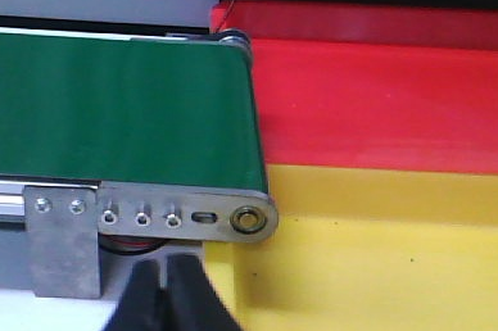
Please say if the metal bracket at column 59, row 213 is on the left or right of the tool. -> left
Question for the scene: gripper goes 10 centimetres ahead in its facing direction — is the metal bracket at column 59, row 213 still beyond it? -> yes
